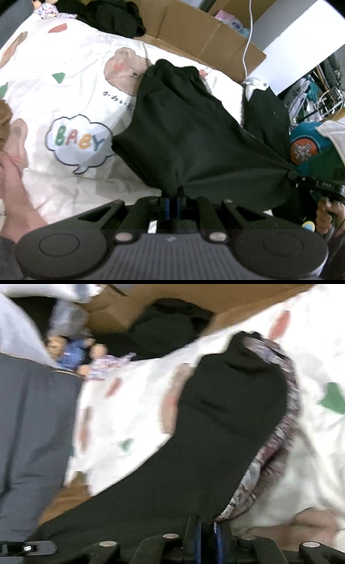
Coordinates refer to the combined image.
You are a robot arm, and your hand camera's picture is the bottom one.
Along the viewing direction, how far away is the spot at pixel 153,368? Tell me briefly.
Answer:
Along the camera's viewing axis, the spot at pixel 153,368 is 863 millimeters out.
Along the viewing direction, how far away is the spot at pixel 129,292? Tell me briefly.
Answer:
Along the camera's viewing axis, the spot at pixel 129,292 is 881 millimeters out.
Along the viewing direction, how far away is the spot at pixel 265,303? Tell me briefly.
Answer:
Along the camera's viewing axis, the spot at pixel 265,303 is 617 millimeters out.
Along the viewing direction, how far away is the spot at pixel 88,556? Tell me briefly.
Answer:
Along the camera's viewing axis, the spot at pixel 88,556 is 79 millimeters out.
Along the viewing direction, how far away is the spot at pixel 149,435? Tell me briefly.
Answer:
Along the camera's viewing axis, the spot at pixel 149,435 is 684 millimeters out.
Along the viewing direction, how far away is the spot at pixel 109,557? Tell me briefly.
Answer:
Along the camera's viewing axis, the spot at pixel 109,557 is 77 millimeters out.
